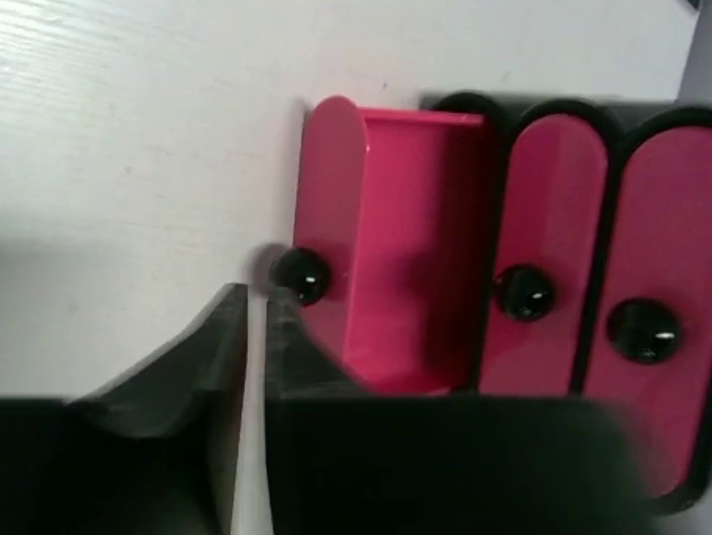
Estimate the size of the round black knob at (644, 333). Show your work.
True span: about 2.9 cm
Edges: (644, 298), (644, 363)
Span in the image = 363 - 298 = 65 px
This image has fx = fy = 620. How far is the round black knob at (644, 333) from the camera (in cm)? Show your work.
Distance from the camera = focal length * true span / span in the image = 620 * 2.9 / 65 = 27.7 cm
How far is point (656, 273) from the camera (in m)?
0.283
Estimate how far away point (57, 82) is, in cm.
23.9
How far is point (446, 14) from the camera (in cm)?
37.6
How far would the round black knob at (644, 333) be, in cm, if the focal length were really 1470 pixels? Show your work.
Distance from the camera = focal length * true span / span in the image = 1470 * 2.9 / 65 = 65.6 cm
